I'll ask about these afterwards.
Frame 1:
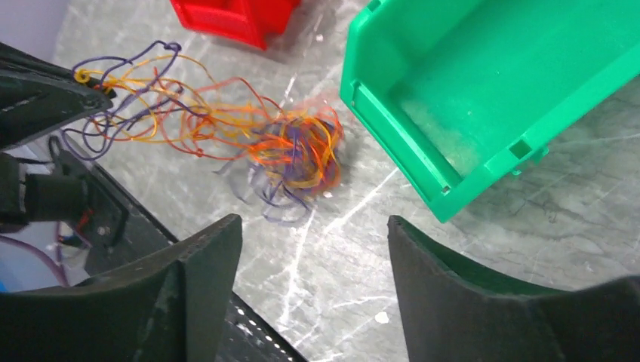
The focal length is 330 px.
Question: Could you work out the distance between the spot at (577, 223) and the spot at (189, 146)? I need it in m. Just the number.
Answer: 0.360

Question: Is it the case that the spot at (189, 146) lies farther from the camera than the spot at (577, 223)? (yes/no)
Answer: yes

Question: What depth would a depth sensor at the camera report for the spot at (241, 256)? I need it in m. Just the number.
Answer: 0.322

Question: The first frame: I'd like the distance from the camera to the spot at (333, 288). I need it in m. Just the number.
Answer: 0.272

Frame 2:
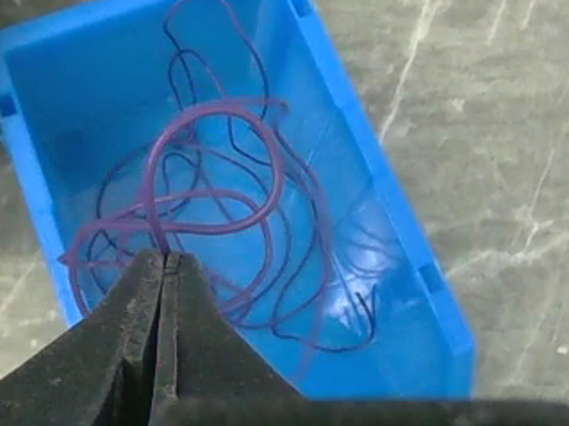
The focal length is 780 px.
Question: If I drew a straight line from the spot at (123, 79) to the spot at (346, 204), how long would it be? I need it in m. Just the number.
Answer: 0.131

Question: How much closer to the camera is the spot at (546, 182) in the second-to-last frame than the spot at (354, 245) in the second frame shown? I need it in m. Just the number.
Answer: 0.193

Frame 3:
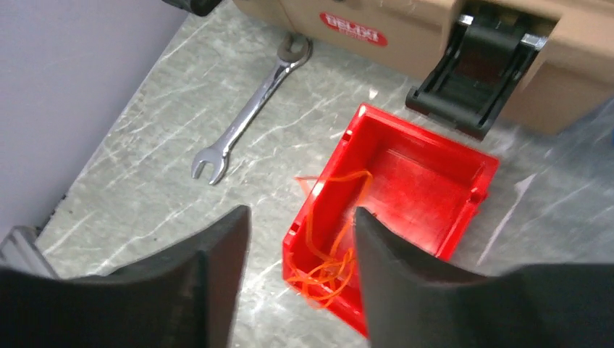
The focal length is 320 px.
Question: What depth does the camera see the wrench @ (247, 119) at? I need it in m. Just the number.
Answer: 0.397

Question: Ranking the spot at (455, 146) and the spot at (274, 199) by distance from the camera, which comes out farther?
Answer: spot at (274, 199)

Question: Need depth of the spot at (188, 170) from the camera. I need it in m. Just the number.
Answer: 0.414

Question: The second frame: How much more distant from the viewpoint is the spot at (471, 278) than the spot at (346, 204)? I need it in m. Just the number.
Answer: 0.060

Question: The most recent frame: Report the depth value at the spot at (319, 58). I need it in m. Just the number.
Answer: 0.392

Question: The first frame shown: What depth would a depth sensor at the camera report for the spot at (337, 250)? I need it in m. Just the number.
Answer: 0.272

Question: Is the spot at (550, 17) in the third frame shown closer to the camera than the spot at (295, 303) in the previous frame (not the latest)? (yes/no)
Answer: yes

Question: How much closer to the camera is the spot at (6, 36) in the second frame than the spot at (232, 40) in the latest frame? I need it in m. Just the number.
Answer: 0.109

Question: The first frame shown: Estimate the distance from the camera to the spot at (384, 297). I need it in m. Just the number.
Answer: 0.251

